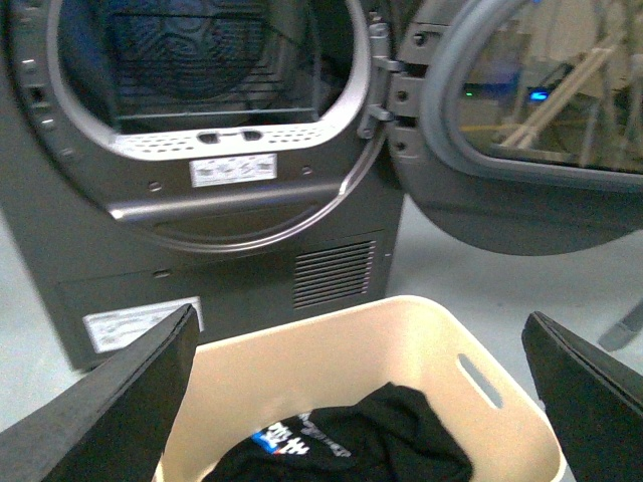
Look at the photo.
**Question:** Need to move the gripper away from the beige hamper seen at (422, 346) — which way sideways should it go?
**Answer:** Left

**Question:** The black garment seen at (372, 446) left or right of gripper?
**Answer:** Right

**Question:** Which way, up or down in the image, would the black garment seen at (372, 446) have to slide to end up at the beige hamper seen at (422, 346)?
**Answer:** Up

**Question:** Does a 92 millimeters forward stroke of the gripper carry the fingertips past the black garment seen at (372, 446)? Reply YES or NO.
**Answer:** NO

